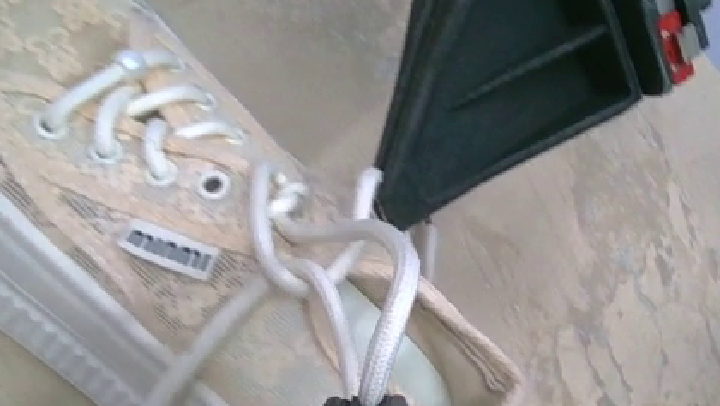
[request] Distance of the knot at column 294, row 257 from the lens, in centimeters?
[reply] 19.8 centimeters
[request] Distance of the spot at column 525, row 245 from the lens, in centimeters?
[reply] 37.0 centimeters
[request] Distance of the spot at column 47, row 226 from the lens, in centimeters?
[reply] 19.4 centimeters
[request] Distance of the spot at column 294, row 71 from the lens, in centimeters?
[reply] 34.1 centimeters
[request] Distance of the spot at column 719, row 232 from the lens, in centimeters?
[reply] 49.2 centimeters
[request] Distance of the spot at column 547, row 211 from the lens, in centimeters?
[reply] 39.5 centimeters
